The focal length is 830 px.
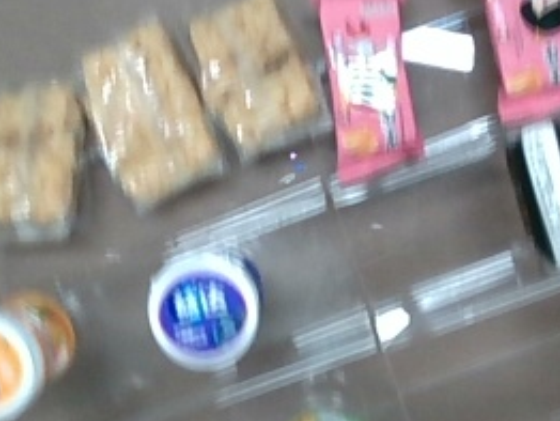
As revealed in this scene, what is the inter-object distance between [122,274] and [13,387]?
6.84 inches

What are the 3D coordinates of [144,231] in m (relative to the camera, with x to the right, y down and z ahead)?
(-0.094, 0.016, 0.588)

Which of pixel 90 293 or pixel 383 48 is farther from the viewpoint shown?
pixel 90 293

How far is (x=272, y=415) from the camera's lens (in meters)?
0.59

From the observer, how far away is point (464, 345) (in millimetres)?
579

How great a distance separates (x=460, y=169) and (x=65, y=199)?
265 millimetres

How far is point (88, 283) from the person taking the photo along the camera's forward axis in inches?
23.33

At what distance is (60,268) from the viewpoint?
594 mm

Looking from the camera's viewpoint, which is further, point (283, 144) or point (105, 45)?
point (105, 45)

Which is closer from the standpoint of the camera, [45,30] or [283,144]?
[283,144]

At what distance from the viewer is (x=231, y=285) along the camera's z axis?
419 mm

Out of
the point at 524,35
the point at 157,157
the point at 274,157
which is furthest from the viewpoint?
the point at 274,157

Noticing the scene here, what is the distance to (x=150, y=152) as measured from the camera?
1.790ft

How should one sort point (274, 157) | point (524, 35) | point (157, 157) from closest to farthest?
point (524, 35)
point (157, 157)
point (274, 157)

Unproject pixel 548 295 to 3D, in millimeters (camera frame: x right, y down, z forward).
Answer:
(192, 61, 574)

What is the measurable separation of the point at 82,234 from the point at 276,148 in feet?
0.49

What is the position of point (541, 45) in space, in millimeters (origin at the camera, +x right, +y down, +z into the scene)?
(161, -100, 508)

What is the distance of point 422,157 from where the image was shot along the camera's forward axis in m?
0.58

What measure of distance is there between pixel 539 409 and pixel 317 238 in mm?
205

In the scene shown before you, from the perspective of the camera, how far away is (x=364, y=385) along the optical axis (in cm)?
58.3

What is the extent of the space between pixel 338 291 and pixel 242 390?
0.10 m

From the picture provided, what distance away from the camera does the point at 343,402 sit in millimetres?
585

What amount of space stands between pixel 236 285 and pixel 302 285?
0.17 metres
